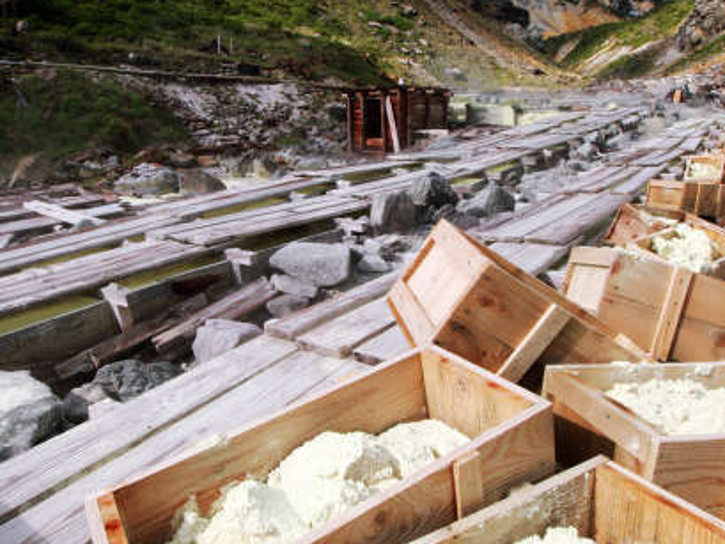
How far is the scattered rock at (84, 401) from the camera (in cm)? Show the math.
Edges: (64, 416), (108, 394)
Actual size ≈ 33.5 cm
Size in pixels = √((108 - 64)² + (416 - 394)²) = 49 px
Focal length ≈ 560 px
Depth = focal length · actual size / size in pixels = 560 · 33.5 / 49 = 382.9 cm
